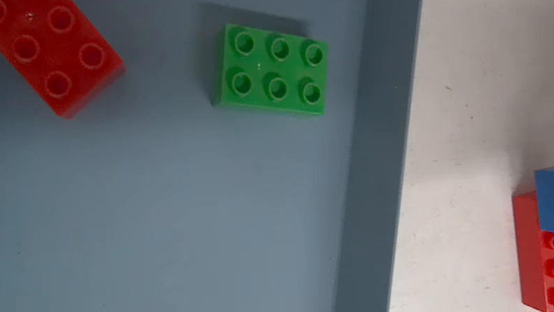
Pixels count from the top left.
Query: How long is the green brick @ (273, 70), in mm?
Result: around 50 mm
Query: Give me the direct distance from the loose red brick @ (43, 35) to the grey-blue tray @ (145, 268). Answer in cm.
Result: Approximately 10.0 cm.
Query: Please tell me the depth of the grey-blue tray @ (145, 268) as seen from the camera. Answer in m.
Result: 0.216 m, roughly.
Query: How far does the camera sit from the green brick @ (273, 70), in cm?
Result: The green brick @ (273, 70) sits about 20.8 cm away.
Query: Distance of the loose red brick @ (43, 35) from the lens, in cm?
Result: 17.9 cm.
